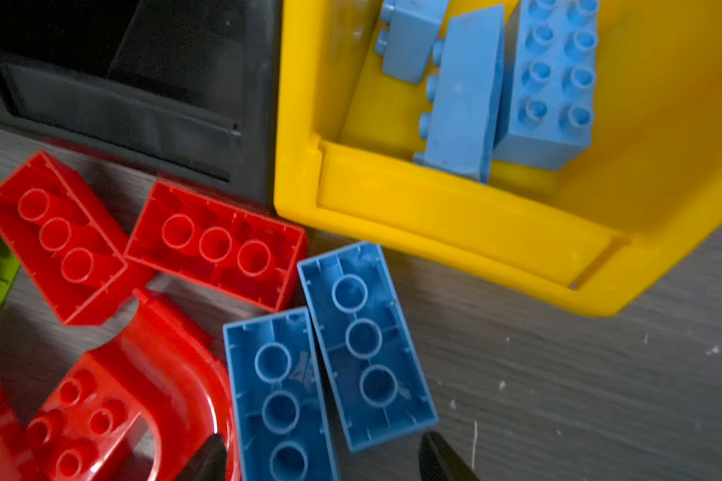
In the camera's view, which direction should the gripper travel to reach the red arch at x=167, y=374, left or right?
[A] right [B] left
B

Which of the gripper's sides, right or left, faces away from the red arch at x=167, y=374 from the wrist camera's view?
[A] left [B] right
B

